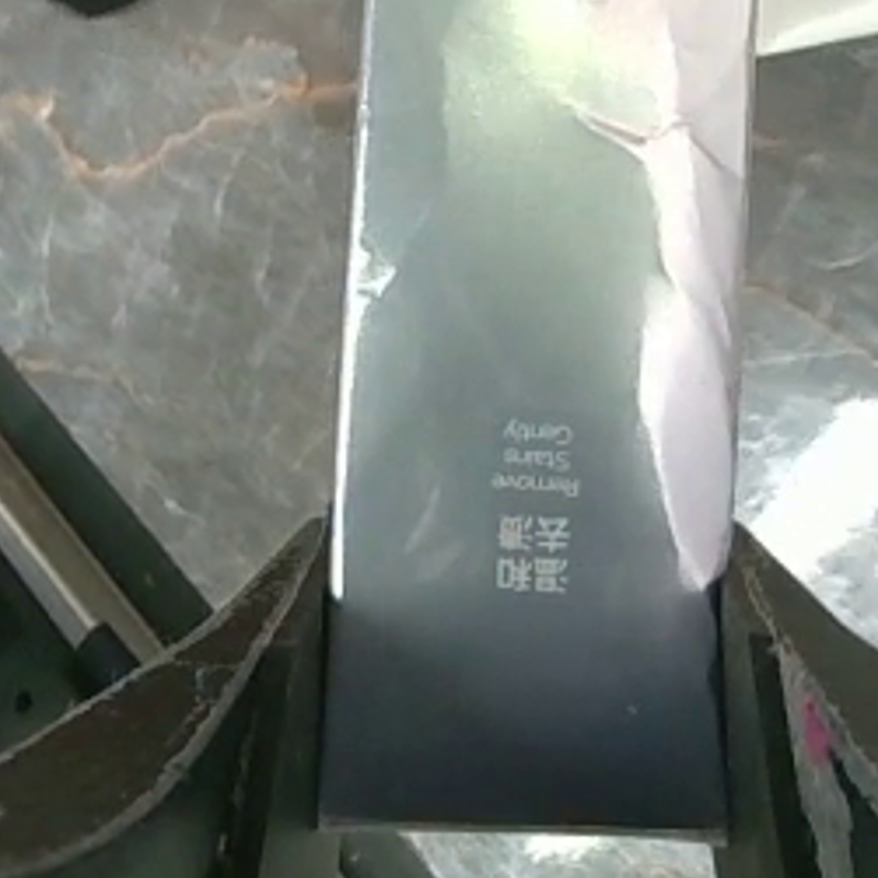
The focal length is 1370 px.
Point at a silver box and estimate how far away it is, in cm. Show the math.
Pixel: (547, 229)
Endpoints: (357, 163), (742, 179)
Apparent size = sqrt((742 - 357)^2 + (179 - 163)^2) = 385 px
Actual size ≈ 3.7 cm
Depth = focal length * actual size / apparent size = 1370 * 3.7 / 385 = 13.2 cm
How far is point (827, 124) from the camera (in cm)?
30.5
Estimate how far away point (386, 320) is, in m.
0.128
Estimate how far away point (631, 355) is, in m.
0.129
